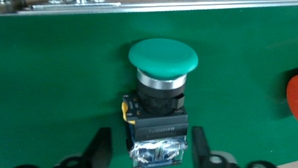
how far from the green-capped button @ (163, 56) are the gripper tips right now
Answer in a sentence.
Right now, the green-capped button @ (163, 56) is 6.5 cm from the gripper tips.
